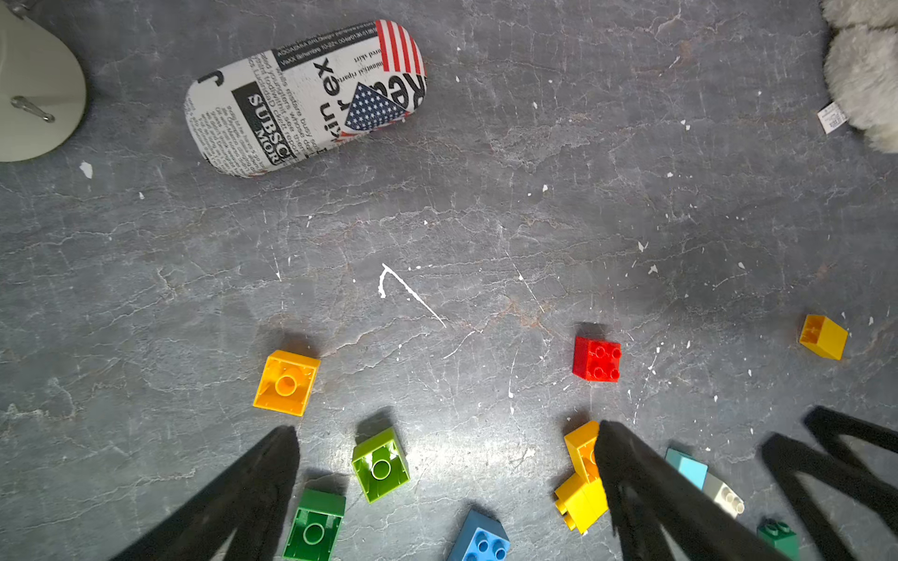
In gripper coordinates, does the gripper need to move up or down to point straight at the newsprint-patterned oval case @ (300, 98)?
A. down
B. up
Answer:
B
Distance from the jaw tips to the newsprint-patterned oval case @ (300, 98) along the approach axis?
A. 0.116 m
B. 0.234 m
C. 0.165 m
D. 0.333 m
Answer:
C
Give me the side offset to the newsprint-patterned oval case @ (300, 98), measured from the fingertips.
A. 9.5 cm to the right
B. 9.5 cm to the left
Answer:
B
